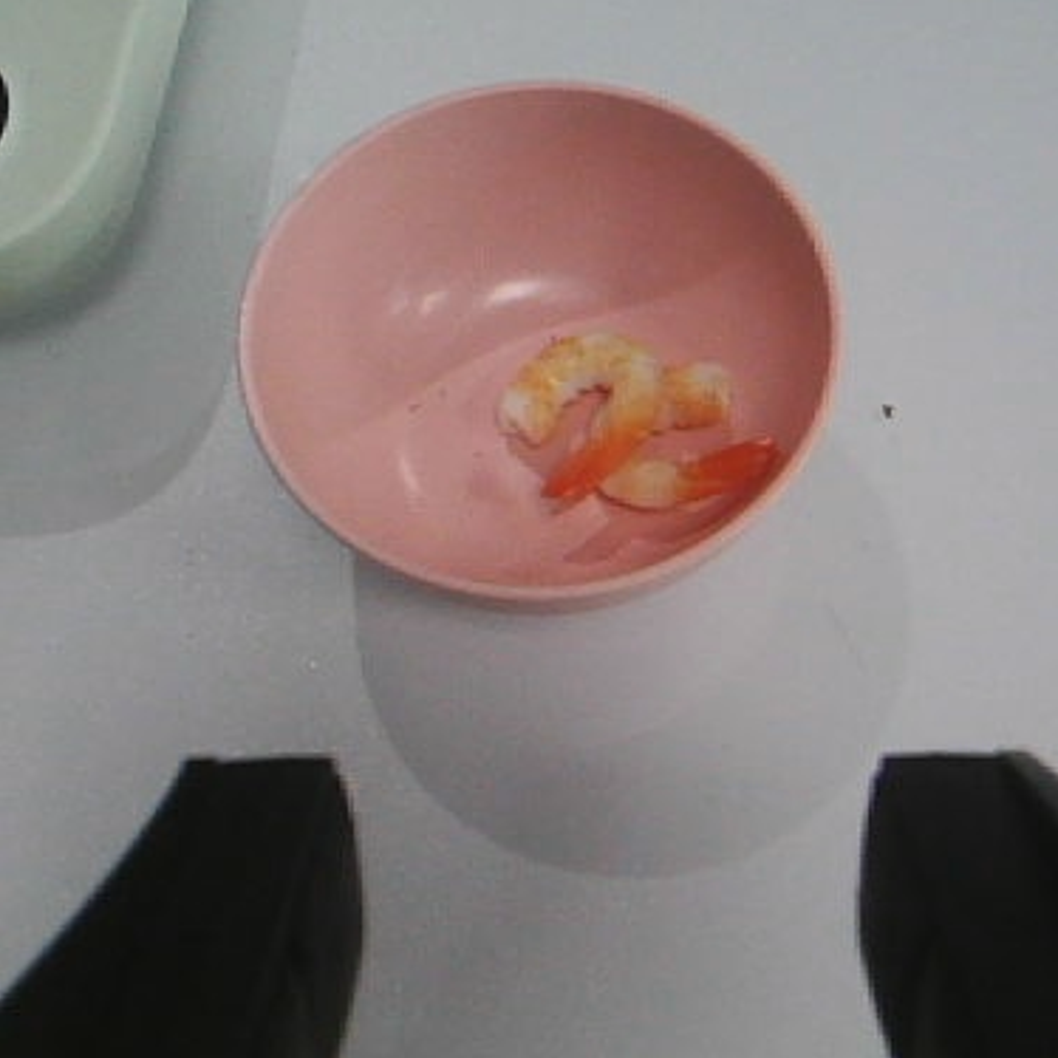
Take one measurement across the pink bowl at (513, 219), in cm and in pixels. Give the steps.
True size ≈ 13.2 cm
Edges: (241, 345), (835, 345)
Size in the image = 835 − 241 = 594 px
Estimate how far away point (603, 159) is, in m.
0.349
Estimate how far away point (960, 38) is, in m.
0.421
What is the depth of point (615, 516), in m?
0.338
